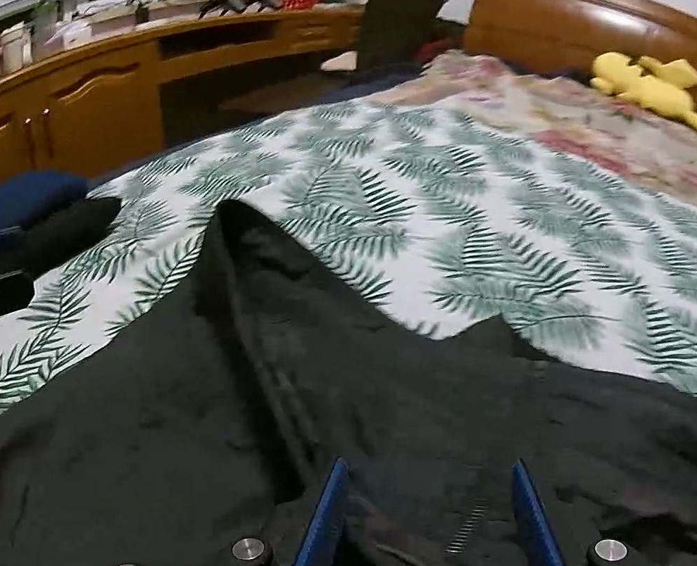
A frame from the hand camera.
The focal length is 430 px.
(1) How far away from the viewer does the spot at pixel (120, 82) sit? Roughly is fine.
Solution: 93 centimetres
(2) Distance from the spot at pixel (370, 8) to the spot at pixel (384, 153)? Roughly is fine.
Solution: 71 centimetres
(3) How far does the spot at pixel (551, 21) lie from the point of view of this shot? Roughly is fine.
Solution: 136 centimetres
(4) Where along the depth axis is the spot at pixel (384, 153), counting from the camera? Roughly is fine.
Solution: 68 centimetres
